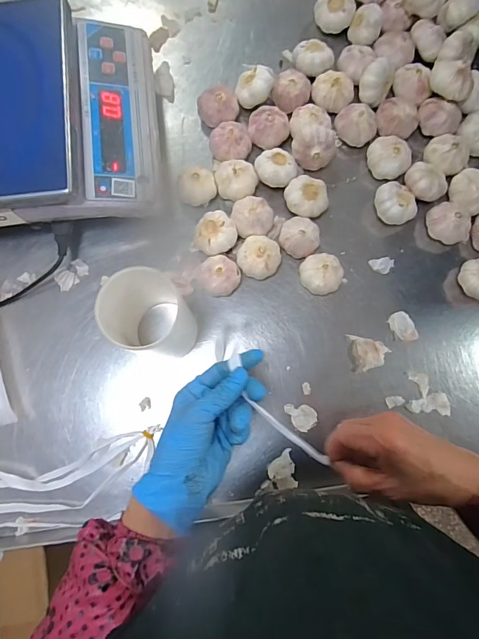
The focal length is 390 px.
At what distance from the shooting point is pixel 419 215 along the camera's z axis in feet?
1.893

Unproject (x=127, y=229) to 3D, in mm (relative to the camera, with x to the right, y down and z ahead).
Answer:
(-162, -130, 567)

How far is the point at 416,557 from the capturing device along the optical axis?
24.8 centimetres

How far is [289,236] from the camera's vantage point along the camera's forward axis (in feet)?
1.711

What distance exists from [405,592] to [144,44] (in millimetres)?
682

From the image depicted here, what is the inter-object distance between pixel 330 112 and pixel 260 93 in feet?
0.350

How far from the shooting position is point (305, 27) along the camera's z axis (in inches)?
24.38

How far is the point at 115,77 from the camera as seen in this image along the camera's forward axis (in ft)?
1.746

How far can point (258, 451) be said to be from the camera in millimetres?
509

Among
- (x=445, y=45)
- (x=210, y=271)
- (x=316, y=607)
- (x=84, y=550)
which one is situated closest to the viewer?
(x=316, y=607)

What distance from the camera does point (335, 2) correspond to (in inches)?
23.04

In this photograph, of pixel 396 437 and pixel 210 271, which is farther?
pixel 210 271

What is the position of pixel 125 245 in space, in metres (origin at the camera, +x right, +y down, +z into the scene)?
(-0.164, -0.107, 0.565)

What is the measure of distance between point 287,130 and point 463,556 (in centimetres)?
53.4

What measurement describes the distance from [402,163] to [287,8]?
0.324 m

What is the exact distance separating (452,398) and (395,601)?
38.5 centimetres

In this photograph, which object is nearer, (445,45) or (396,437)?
(396,437)

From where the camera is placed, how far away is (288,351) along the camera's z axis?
528 millimetres

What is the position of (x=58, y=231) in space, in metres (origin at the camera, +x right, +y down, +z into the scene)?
(-0.242, -0.117, 0.526)

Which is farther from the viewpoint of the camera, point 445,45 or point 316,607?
point 445,45

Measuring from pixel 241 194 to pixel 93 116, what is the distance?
0.709 ft

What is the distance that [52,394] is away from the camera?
20.61 inches

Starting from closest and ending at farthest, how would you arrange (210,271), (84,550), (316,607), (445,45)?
1. (316,607)
2. (84,550)
3. (210,271)
4. (445,45)
